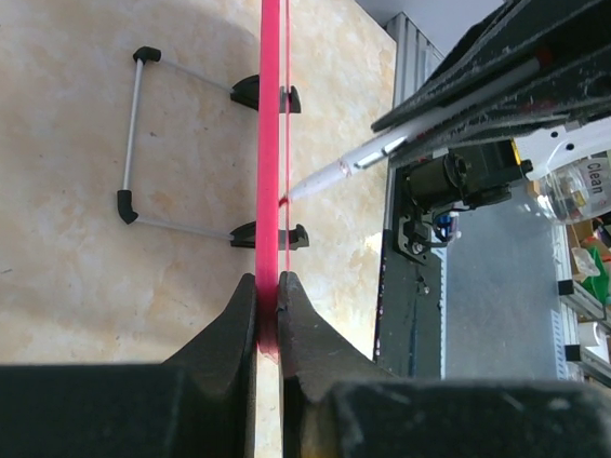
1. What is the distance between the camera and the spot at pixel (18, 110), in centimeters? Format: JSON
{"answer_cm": 30.7}
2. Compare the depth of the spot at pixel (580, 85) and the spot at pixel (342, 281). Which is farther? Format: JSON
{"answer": "spot at pixel (342, 281)"}
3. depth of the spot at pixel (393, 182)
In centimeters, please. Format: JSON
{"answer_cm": 61.3}
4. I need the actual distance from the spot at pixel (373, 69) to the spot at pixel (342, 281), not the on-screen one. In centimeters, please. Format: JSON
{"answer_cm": 32.4}
